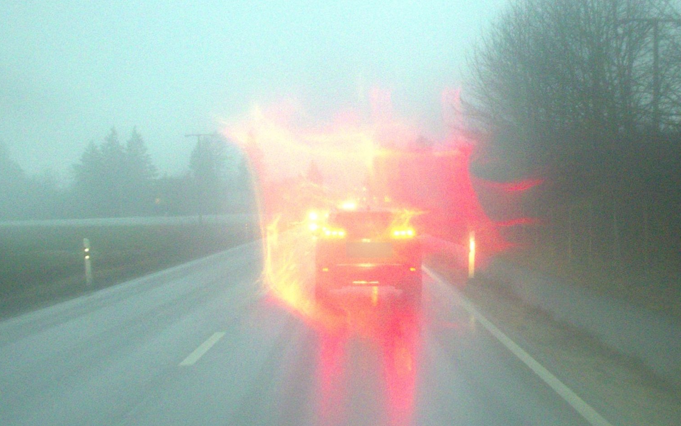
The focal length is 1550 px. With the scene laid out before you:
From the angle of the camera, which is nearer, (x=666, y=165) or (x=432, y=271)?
(x=432, y=271)

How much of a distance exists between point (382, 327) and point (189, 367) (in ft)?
31.6

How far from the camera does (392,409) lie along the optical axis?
2414 cm

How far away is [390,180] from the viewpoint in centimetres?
2456

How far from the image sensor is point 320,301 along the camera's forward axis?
962 inches

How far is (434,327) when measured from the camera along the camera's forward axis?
79.7ft

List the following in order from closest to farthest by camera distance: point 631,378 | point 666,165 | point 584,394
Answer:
point 584,394, point 631,378, point 666,165

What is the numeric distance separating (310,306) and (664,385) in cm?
1055

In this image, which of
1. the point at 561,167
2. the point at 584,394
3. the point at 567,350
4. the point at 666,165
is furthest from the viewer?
the point at 561,167

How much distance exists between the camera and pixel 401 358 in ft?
80.1

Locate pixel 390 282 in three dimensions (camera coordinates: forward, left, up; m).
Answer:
(24.66, -0.80, -1.10)

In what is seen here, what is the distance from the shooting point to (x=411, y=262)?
80.0 feet

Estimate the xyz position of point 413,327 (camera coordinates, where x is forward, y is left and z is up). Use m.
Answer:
(24.29, -1.14, -1.78)

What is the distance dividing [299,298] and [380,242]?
1555 millimetres

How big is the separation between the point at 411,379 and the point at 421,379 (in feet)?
0.53

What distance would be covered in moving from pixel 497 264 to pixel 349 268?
424 inches

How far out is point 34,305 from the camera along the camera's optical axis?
2690 cm

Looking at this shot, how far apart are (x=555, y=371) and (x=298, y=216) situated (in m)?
10.6

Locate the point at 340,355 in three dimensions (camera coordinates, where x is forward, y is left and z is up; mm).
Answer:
(24339, 2, -2212)

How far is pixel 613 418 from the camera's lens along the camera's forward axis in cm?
1094

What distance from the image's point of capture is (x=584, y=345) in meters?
18.6
